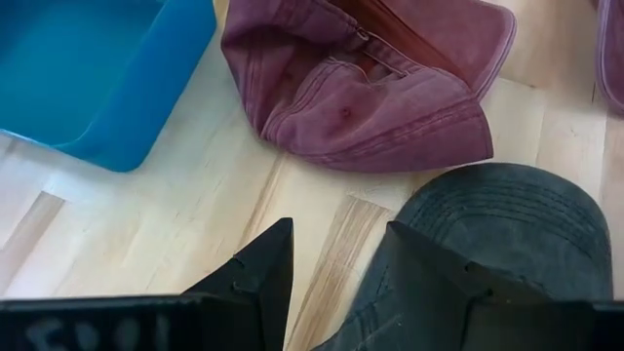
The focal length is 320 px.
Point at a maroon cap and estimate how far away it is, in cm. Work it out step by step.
Position in the image: (365, 73)
Edges: (237, 85), (488, 85)
Span in the image = 488 - 237 = 251 px
True span ≈ 19.2 cm
Depth = focal length · true span / span in the image = 320 · 19.2 / 251 = 24.5 cm
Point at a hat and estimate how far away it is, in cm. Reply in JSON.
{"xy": [609, 53], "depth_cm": 24.0}
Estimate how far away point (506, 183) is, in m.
0.19
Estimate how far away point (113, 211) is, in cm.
23.6
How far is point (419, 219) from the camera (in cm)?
20.1
